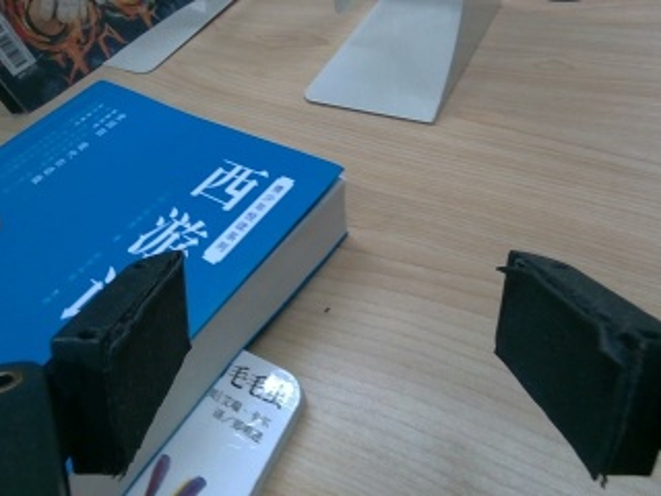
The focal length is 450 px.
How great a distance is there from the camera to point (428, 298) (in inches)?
7.26

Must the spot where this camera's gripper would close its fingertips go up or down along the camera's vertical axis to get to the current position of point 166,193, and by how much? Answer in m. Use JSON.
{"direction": "up", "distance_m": 0.029}

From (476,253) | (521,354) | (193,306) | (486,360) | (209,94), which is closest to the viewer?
(521,354)

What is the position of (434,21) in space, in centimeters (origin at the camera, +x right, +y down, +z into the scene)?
(7.0, -15.3, 30.7)

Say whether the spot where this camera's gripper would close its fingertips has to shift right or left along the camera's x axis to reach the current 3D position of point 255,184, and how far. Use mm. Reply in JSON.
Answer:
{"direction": "left", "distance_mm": 32}

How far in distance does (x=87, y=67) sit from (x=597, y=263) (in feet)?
1.202

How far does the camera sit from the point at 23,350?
0.462ft

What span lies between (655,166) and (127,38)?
0.372 metres

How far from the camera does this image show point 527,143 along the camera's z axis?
9.02 inches

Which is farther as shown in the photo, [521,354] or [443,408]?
[443,408]

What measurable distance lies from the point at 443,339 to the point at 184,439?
0.100 meters

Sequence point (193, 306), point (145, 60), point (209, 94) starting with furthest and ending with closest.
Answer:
point (145, 60) → point (209, 94) → point (193, 306)

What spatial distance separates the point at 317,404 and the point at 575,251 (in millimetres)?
121

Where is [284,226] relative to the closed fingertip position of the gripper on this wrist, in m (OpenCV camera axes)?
(-0.019, -0.014, 0.046)

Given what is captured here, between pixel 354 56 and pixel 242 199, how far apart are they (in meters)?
0.172

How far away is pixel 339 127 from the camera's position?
257 millimetres

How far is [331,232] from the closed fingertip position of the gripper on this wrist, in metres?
0.081

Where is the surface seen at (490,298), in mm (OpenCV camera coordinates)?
(63, 20, 181)

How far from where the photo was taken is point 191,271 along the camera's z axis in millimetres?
152

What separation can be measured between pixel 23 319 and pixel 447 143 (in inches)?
8.05

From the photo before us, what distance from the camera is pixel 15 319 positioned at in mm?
149

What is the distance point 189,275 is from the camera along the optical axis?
150 mm

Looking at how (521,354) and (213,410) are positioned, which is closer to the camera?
(521,354)

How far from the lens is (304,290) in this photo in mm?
194

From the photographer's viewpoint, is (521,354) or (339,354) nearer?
(521,354)

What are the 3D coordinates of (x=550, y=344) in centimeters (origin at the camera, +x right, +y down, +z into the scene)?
(3.7, 1.6, 7.8)

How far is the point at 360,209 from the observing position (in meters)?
0.217
